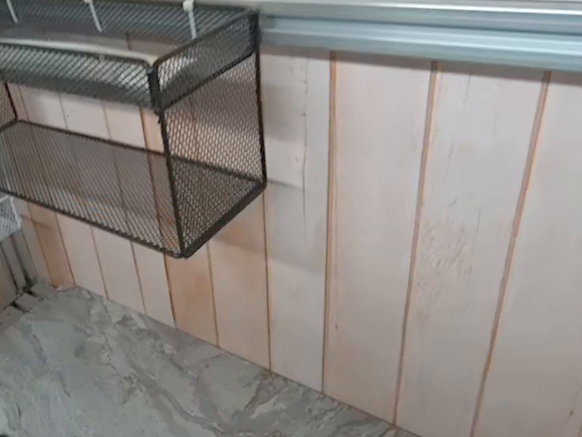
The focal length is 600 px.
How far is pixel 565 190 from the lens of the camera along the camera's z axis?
450 mm

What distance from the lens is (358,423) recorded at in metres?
0.608

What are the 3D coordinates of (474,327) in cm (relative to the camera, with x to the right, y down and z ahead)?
(14.8, 8.7, 52.6)

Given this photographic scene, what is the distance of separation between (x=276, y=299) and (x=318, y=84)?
224mm

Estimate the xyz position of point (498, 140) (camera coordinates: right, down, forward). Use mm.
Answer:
(141, -49, 457)

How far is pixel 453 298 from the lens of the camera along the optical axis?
527 millimetres

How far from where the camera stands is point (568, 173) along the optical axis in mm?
445

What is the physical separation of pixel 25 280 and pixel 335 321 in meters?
0.481

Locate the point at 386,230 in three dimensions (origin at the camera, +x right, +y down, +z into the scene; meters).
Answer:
(0.075, 0.011, 0.528)

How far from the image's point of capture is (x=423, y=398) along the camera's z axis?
22.91 inches

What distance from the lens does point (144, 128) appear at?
23.61 inches

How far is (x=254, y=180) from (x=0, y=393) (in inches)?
16.36

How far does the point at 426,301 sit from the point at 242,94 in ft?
0.752

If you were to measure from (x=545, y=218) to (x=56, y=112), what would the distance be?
48.5 cm

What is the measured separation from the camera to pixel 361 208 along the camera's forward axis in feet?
1.737

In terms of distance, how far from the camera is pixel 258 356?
0.678 metres

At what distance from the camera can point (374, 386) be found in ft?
1.991

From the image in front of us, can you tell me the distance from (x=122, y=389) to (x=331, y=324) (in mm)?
255
